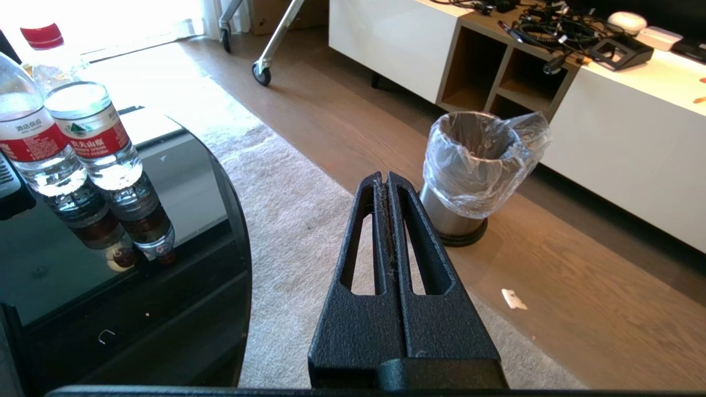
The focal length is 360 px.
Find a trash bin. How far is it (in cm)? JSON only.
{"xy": [483, 148], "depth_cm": 92.4}
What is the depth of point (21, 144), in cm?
40.0
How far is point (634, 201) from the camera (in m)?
0.948
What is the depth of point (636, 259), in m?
1.002
